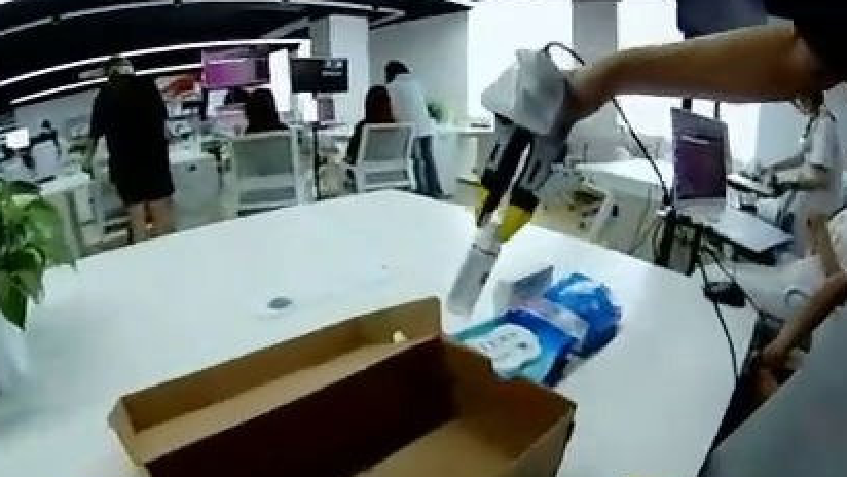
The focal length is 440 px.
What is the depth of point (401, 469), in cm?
37.1
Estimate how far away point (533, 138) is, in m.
0.406
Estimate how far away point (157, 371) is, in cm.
51.1
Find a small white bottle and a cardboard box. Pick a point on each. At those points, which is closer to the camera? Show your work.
Small white bottle: pixel (482, 253), depth ≈ 46.9 cm
Cardboard box: pixel (327, 467), depth ≈ 36.2 cm
Depths: 36.2 < 46.9
Closer: cardboard box
